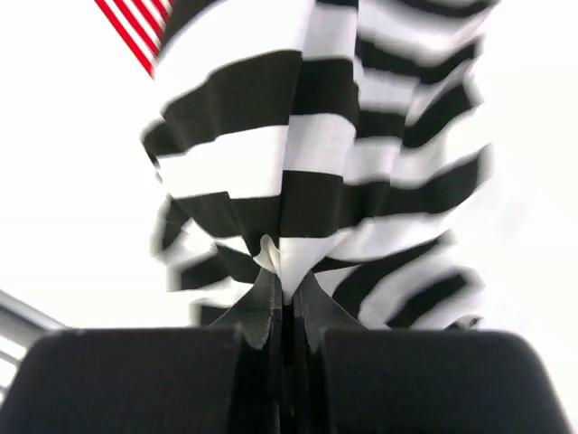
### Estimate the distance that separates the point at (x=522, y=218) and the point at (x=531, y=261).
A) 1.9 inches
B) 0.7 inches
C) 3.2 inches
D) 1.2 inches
D

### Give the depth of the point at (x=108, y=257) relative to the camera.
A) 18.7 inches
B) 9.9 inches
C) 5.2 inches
B

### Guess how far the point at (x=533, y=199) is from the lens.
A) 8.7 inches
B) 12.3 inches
A

